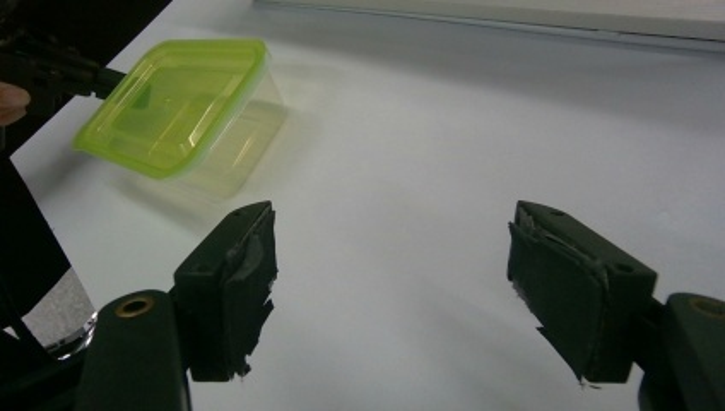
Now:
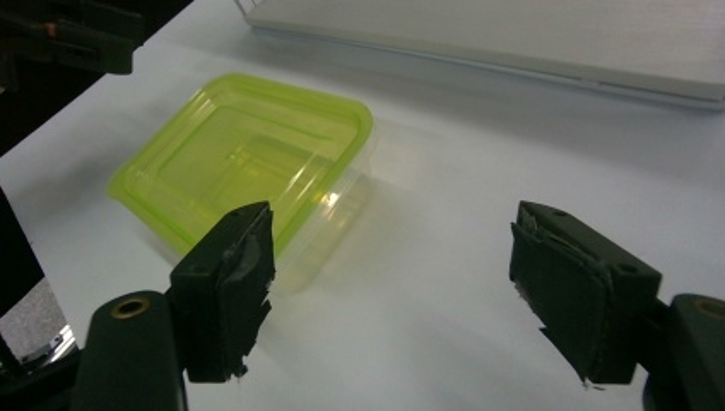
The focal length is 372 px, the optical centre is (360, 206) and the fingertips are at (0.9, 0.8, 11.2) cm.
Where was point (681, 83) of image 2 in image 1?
[707, 27]
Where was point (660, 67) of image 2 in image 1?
[685, 11]
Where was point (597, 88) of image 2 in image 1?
[614, 38]
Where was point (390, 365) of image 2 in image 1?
[396, 341]
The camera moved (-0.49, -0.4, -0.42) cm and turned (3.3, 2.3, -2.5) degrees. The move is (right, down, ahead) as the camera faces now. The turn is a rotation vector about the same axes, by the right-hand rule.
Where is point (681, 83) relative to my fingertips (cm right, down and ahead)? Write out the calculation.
In image 1: (707, 27)
Lens distortion: small, but the point shifts too little to triangulate reliably
Estimated depth ~ 17.6 cm
Right of the camera = (x - centre x) * depth / focal length = (681 - 360) * 17.6 / 372 = 15.2 cm
Down from the camera = (y - centre y) * depth / focal length = (83 - 206) * 17.6 / 372 = -5.8 cm
From the fingertips = (right, down, depth) - fingertips = (15.2, -5.8, 17.6) - (0.9, 0.8, 11.2) = (14.3, -6.6, 6.4) cm
Between the fingers? no
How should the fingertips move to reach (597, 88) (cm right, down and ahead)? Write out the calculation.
In image 1: (614, 38)
Lens distortion: small, but the point shifts too little to triangulate reliably
Estimated depth ~ 20.3 cm
Right of the camera = (x - centre x) * depth / focal length = (597 - 360) * 20.3 / 372 = 12.9 cm
Down from the camera = (y - centre y) * depth / focal length = (88 - 206) * 20.3 / 372 = -6.4 cm
From the fingertips = (right, down, depth) - fingertips = (12.9, -6.4, 20.3) - (0.9, 0.8, 11.2) = (12.0, -7.2, 9.1) cm
Between the fingers? no
